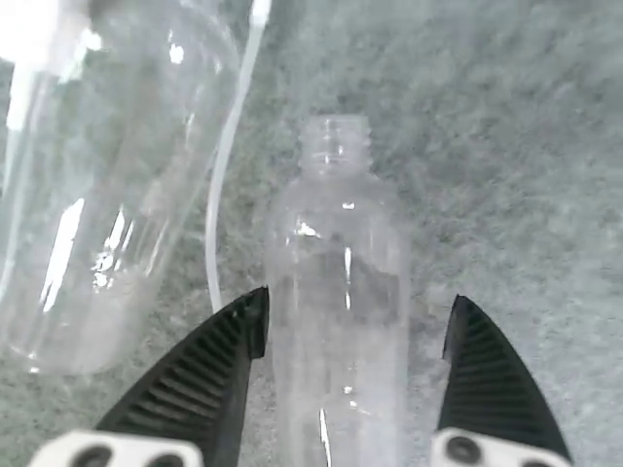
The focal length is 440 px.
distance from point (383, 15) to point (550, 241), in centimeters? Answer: around 9.4 centimeters
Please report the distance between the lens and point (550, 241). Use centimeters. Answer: around 15.3 centimeters
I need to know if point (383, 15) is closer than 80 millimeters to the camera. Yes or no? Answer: no
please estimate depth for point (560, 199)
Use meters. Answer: around 0.148 meters
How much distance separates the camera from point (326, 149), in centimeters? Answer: around 13.5 centimeters
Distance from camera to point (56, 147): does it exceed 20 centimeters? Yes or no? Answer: no
